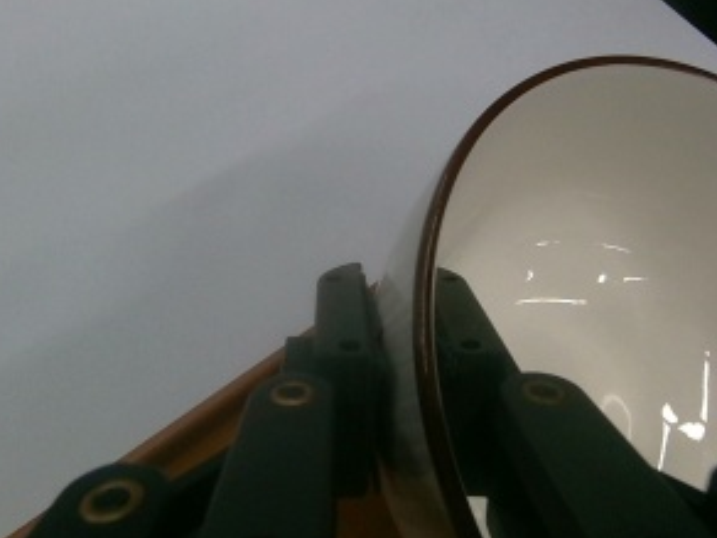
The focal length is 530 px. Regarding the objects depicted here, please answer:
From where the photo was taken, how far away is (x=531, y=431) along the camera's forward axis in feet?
0.199

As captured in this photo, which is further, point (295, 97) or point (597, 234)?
point (295, 97)

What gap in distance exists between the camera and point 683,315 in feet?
0.448

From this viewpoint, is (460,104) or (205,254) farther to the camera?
(460,104)

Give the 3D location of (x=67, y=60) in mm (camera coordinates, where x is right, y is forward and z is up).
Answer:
(-84, 149, 60)

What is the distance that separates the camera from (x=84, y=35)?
15.5 cm

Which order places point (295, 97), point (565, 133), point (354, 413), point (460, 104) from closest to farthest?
point (354, 413) → point (565, 133) → point (295, 97) → point (460, 104)

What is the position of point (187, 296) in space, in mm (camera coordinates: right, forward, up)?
(-42, 129, -7)

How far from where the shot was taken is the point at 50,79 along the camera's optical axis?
0.144m

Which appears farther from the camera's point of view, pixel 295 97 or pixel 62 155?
pixel 295 97

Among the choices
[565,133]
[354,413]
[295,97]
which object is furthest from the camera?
[295,97]

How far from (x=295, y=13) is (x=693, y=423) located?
0.178 m

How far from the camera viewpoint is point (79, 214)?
0.129 m

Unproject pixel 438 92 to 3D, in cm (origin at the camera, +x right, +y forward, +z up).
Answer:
(2.9, 19.9, 6.6)

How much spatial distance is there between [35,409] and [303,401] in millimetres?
73

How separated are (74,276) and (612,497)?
117 millimetres

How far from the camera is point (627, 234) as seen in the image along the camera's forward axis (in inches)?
5.42

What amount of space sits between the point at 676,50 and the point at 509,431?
29.3 cm

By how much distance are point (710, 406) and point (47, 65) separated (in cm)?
19.6

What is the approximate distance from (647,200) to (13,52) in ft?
0.564

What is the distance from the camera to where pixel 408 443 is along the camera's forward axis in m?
0.069

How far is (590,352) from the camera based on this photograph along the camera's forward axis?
14.3cm

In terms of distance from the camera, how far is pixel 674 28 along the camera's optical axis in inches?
11.48
